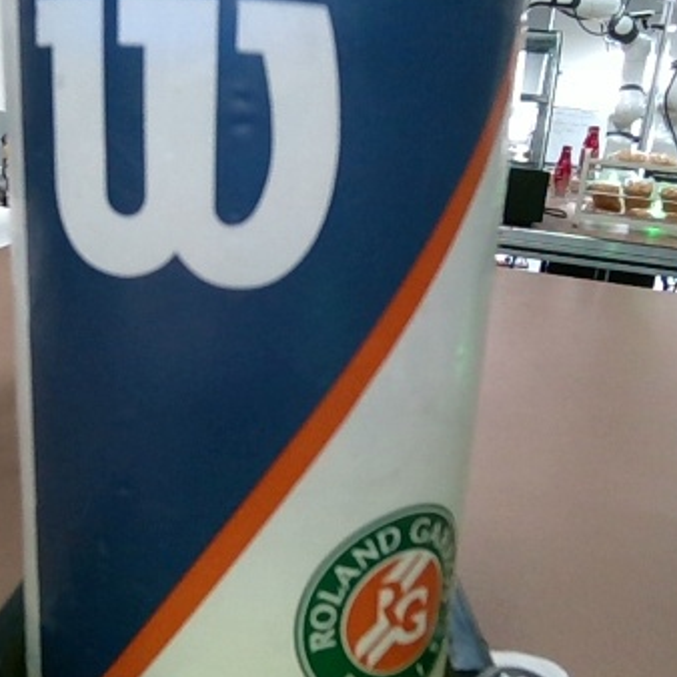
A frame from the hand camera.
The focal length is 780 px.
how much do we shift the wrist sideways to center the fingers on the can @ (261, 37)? 8 millimeters to the right
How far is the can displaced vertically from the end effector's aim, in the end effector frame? 97 millimeters up
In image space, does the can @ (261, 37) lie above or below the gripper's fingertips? above
